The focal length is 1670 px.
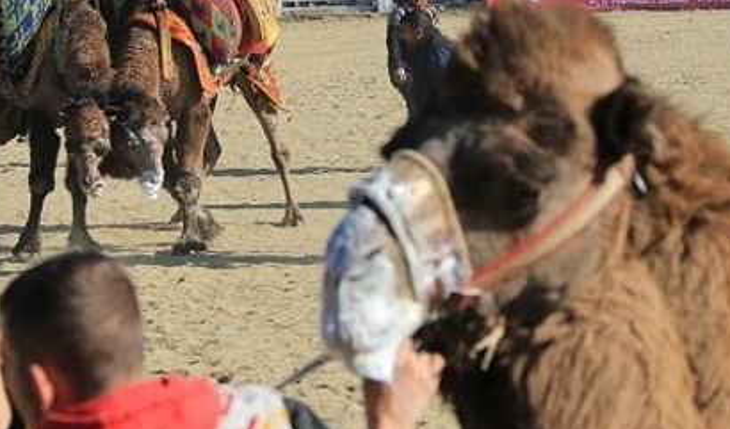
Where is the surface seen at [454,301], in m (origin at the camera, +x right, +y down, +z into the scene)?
(0.16, 0.15, 2.91)

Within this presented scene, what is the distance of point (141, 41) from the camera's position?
11.2 metres

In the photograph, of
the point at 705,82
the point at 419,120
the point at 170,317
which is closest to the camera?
the point at 419,120

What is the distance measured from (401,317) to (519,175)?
33 centimetres

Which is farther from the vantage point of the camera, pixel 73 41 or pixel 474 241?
pixel 73 41

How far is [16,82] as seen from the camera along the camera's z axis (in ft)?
38.9

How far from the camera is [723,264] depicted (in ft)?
9.82

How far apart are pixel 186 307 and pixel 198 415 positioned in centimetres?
729

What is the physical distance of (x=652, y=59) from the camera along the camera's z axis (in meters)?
21.4

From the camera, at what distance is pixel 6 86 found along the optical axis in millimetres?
11980

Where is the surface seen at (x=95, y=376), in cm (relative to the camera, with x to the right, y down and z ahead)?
(-41, 25, 256)

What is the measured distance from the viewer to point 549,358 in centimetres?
288

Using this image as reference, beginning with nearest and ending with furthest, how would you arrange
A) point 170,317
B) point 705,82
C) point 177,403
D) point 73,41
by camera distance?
1. point 177,403
2. point 170,317
3. point 73,41
4. point 705,82

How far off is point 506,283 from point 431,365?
0.20 m

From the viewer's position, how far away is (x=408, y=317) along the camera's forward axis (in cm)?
283

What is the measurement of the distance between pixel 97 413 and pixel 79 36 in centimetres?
901

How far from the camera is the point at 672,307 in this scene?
296cm

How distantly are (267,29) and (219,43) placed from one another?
0.72m

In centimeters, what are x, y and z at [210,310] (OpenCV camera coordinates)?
(-89, 56, 966)

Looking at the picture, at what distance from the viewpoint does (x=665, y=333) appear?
115 inches

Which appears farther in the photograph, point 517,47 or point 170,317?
point 170,317

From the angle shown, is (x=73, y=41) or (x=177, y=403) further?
(x=73, y=41)

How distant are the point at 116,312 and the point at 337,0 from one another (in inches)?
1115
